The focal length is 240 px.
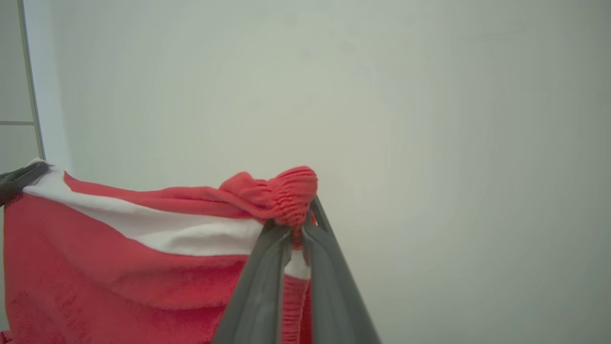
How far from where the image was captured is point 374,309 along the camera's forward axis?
504 mm

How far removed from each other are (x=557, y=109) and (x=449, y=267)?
0.326 meters

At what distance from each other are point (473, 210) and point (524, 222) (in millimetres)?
77

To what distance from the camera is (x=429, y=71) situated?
1.415 ft

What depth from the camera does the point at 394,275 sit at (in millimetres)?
491

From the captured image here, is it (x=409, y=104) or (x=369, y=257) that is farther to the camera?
(x=369, y=257)

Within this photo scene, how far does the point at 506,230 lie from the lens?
1.280ft

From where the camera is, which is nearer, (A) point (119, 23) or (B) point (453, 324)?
(B) point (453, 324)

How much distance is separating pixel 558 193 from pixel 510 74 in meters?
0.216

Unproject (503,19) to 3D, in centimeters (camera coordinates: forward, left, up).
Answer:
(38.3, -33.9, 29.4)

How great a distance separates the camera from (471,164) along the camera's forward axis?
0.422 metres

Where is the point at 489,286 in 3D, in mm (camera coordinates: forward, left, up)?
(409, -327, -173)

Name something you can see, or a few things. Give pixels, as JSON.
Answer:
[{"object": "pale wall", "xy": [382, 95]}, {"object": "garment", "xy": [119, 277]}]

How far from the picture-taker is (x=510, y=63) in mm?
391

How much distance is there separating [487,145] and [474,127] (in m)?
0.040

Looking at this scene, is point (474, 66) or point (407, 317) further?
point (407, 317)

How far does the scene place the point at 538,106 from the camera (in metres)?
0.380

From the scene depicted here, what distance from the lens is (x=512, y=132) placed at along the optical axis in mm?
396
